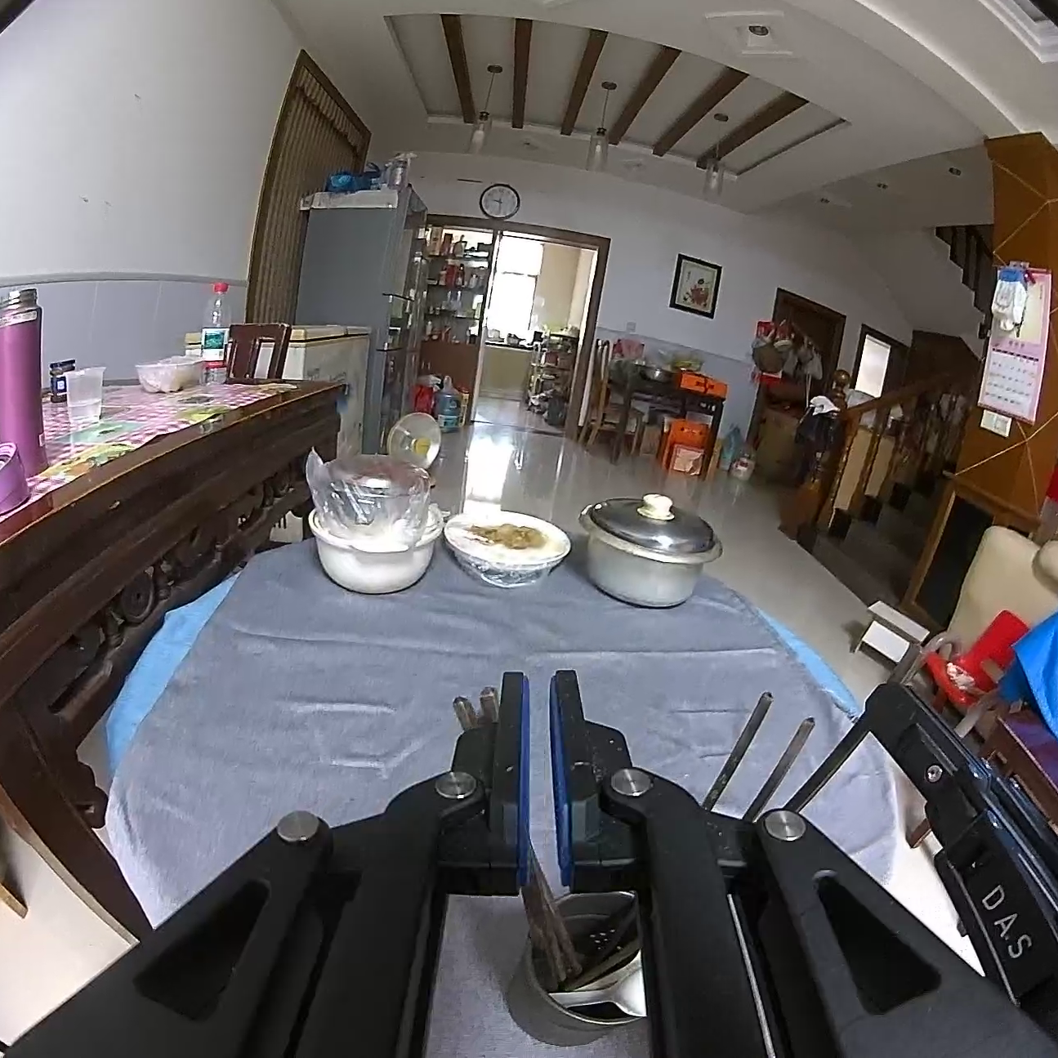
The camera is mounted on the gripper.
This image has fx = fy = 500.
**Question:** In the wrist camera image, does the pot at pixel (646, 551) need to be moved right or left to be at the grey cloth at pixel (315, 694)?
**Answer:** left

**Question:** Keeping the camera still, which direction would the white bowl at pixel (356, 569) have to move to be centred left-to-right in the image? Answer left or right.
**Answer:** right

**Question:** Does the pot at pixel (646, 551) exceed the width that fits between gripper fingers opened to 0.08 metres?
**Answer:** Yes

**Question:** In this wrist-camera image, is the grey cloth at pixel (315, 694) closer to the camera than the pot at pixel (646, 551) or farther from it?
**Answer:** closer

